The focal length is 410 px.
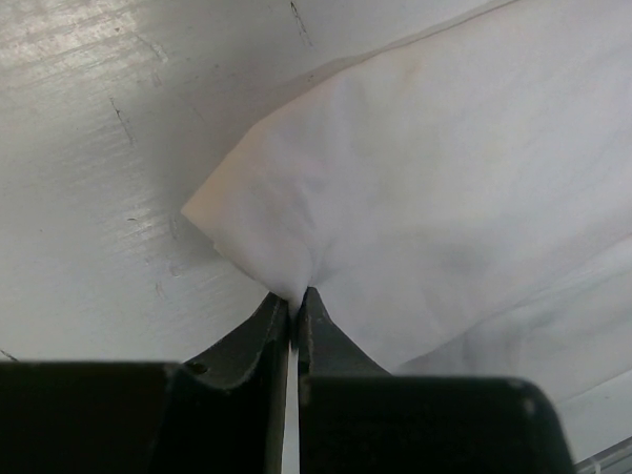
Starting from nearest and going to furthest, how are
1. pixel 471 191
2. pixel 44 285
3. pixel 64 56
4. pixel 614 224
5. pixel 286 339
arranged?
pixel 286 339, pixel 64 56, pixel 44 285, pixel 471 191, pixel 614 224

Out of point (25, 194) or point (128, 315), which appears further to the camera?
point (128, 315)

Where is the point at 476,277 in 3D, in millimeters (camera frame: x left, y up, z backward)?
(-78, -20, -200)

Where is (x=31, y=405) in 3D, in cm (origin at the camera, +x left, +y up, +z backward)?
(2.2, -1.3, -3.1)

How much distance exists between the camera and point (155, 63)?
127 mm

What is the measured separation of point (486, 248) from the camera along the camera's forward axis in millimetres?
192

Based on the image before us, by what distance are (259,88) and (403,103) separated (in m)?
0.05

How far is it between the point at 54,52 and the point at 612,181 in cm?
23.2

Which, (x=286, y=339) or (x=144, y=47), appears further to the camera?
(x=144, y=47)

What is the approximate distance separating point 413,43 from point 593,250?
0.490ft

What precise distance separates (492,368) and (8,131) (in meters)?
0.25

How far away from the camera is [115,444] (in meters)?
0.03

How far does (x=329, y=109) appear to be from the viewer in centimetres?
14.4

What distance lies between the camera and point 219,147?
0.14m

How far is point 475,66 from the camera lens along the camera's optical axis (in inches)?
6.04

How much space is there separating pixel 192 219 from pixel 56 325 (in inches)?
2.73

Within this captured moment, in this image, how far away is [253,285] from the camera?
0.17 m

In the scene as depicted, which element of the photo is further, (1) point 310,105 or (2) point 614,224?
(2) point 614,224

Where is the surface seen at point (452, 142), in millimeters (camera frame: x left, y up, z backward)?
(-54, 38, -164)

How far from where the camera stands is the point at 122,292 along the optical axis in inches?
6.23

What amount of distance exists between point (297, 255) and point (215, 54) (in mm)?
76

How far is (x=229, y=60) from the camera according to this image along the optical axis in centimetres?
13.2

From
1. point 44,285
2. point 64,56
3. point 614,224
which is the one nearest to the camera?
point 64,56
